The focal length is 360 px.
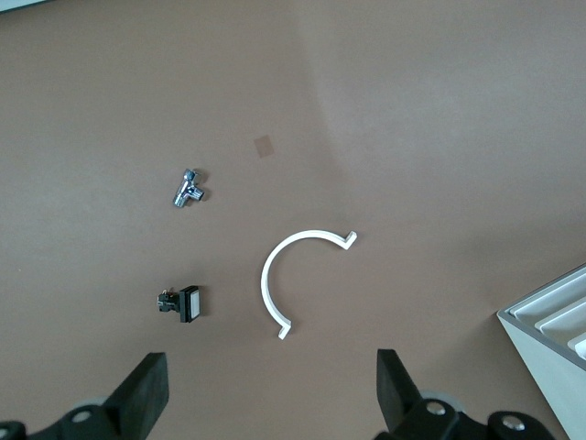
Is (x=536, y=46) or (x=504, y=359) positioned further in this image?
(x=504, y=359)

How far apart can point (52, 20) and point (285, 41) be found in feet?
1.150

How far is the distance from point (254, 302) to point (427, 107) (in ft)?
1.307

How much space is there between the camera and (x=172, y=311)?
56.8 centimetres

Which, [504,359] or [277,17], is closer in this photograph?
[277,17]

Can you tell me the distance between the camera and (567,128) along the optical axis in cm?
52.6

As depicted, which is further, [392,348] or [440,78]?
[392,348]

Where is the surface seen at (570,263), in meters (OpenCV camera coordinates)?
(0.427, 0.061, 0.546)

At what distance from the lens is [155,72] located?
532 millimetres

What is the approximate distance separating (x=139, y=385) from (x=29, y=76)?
611mm

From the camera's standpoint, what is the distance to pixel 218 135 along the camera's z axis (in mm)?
539

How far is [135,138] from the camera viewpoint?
54.3cm

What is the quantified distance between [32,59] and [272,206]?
0.427m

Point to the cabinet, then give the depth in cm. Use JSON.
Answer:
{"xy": [549, 325], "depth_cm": 47.4}

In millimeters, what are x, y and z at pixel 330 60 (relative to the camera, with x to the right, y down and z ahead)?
(52, -243, 525)

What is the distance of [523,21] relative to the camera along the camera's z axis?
51.4 cm

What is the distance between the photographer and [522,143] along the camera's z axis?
1.739ft

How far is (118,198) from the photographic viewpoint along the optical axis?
552mm
